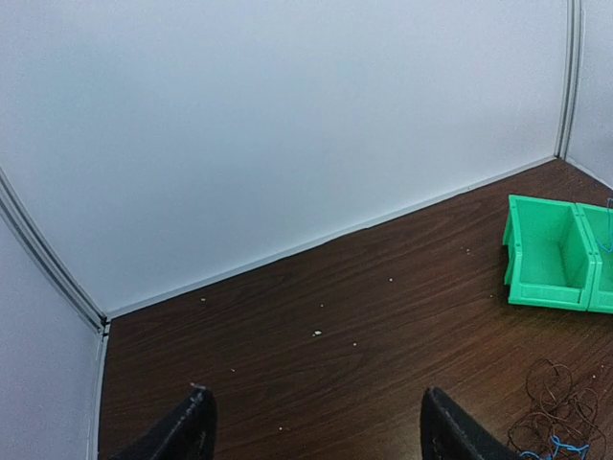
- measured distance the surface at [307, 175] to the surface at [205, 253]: 22.5 cm
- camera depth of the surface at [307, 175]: 52.8 cm
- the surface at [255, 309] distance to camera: 48.4 cm
